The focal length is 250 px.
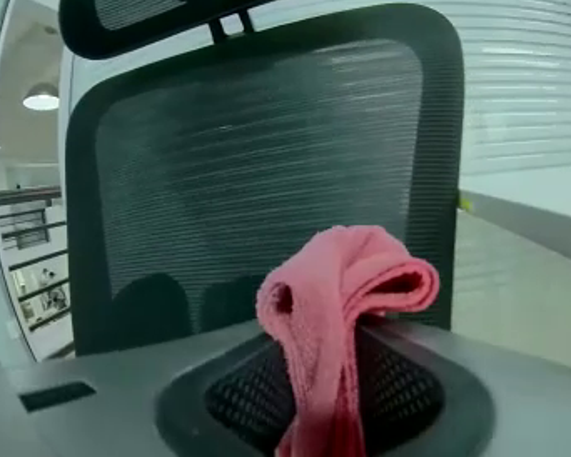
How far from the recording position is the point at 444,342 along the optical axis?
6.9 centimetres

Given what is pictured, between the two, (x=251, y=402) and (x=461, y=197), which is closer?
(x=251, y=402)

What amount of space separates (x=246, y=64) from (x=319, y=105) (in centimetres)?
11.0

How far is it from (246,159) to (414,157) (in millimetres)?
170

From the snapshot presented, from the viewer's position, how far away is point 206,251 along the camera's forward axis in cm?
26.9

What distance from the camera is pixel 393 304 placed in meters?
0.094

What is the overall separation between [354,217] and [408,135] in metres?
0.094

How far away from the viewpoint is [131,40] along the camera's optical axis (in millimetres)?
249

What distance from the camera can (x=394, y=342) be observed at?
0.076 meters

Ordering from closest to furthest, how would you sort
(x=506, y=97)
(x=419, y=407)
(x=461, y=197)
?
(x=419, y=407) → (x=461, y=197) → (x=506, y=97)

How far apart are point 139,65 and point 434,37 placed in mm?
401

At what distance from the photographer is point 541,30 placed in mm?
182

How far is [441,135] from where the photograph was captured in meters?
0.185

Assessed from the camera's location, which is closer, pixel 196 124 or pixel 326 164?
pixel 326 164

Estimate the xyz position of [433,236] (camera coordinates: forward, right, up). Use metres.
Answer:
(0.187, 0.122, -0.009)

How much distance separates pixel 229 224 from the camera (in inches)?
10.35

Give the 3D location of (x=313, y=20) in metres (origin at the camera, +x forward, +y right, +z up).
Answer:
(0.231, 0.023, 0.238)

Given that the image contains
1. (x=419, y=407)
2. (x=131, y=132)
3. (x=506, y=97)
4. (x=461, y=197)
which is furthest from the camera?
(x=131, y=132)

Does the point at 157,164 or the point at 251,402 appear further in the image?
the point at 157,164

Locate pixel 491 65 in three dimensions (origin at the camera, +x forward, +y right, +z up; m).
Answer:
(0.217, 0.266, 0.211)

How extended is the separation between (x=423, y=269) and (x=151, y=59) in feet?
1.400

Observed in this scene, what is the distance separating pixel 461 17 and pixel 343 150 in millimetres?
281

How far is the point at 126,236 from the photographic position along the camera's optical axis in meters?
0.313
